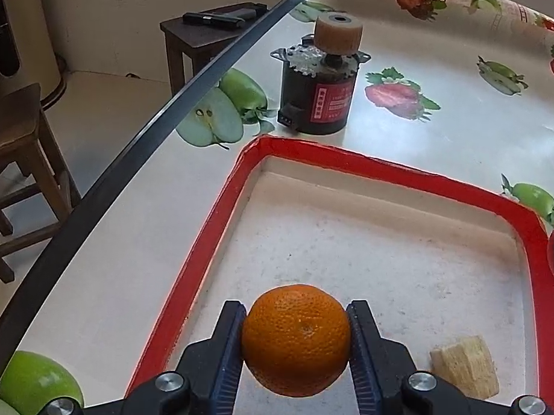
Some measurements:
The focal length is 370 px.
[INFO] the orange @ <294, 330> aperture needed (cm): 3.1
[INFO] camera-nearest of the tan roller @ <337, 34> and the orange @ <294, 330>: orange
